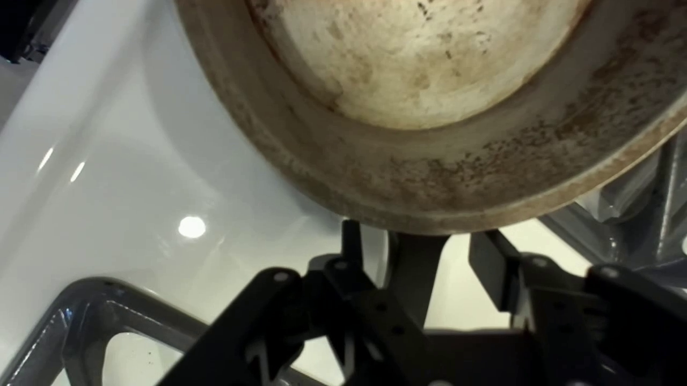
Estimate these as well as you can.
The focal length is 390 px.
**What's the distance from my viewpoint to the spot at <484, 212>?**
4.9 inches

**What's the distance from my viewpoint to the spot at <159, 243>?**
7.0 inches

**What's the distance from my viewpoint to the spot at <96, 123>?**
6.2 inches

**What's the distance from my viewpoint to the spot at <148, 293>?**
7.3 inches

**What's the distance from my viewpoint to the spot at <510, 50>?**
6.2 inches

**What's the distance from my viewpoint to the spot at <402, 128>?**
6.5 inches

